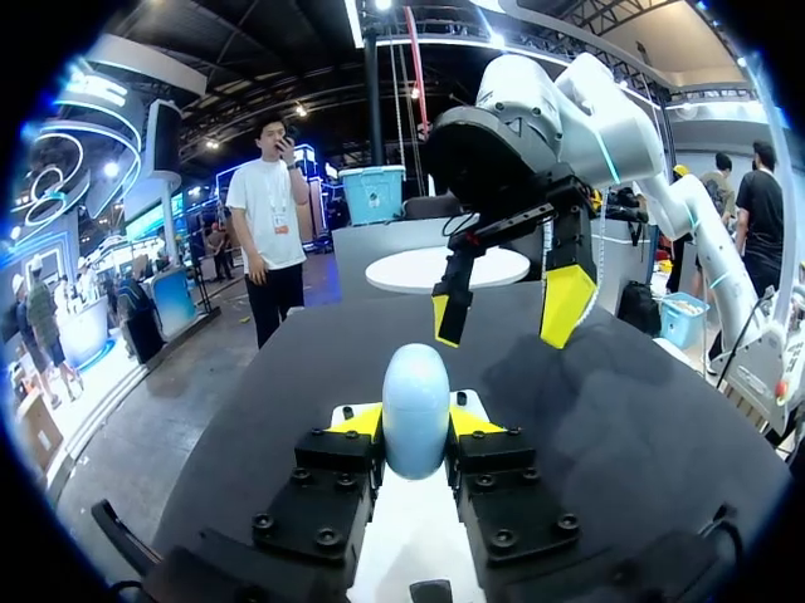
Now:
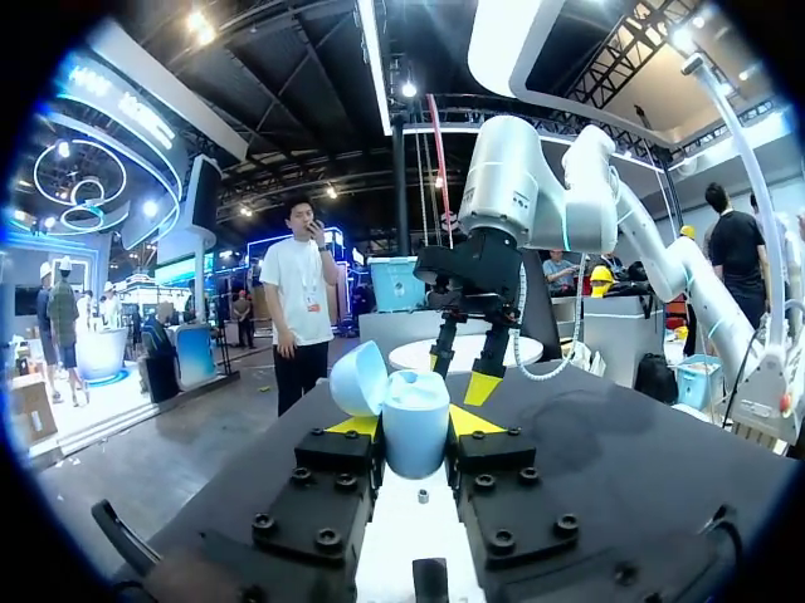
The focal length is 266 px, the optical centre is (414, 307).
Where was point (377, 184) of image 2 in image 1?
[349, 98]
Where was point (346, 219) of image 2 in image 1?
[317, 135]
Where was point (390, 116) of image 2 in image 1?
[362, 29]
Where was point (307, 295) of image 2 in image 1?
[276, 217]
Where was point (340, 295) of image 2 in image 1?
[314, 212]
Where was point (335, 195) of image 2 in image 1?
[304, 113]
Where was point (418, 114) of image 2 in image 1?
[392, 26]
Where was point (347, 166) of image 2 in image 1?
[317, 83]
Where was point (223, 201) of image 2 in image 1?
[187, 139]
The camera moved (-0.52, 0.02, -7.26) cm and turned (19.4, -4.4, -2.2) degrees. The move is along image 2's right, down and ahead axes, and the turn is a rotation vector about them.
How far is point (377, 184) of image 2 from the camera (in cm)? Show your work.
In image 1: (349, 98)
Lens distortion: too large to triangulate
Depth ≈ 543.4 cm
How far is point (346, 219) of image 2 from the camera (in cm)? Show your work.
In image 1: (317, 135)
Lens distortion: too large to triangulate
Depth ≈ 563.2 cm
